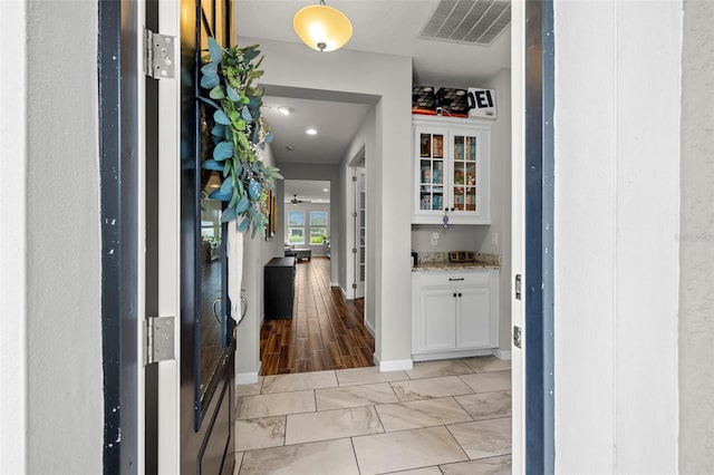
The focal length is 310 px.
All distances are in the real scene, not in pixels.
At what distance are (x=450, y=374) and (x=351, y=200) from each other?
3.40m

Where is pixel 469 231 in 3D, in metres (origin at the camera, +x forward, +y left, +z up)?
(3.49, -1.26, 0.07)

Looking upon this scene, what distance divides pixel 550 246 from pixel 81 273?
931 millimetres

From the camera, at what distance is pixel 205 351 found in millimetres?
1047

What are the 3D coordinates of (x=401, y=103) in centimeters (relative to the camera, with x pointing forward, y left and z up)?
(275, -39, 119)

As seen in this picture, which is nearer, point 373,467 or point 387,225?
point 373,467

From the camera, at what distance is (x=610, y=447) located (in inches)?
25.6

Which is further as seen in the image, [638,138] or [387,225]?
[387,225]

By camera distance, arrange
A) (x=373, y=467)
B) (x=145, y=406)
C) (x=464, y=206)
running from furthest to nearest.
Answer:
(x=464, y=206) → (x=373, y=467) → (x=145, y=406)

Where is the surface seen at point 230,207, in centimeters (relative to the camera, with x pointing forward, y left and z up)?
(115, 47, 11)

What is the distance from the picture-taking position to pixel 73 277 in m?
0.50

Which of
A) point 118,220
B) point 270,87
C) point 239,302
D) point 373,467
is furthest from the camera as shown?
point 270,87

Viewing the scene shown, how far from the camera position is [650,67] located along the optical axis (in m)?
0.64

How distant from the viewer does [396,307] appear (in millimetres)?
2783

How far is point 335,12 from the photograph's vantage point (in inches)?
68.9

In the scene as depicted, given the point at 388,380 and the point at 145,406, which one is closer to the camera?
the point at 145,406

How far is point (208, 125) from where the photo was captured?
3.54ft

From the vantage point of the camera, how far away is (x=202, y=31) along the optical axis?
1.04 meters

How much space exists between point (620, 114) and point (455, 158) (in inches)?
101

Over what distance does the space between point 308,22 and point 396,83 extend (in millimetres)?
1153

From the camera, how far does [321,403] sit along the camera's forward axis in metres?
2.24

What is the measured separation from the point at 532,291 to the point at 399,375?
7.27 feet

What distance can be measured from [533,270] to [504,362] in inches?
104
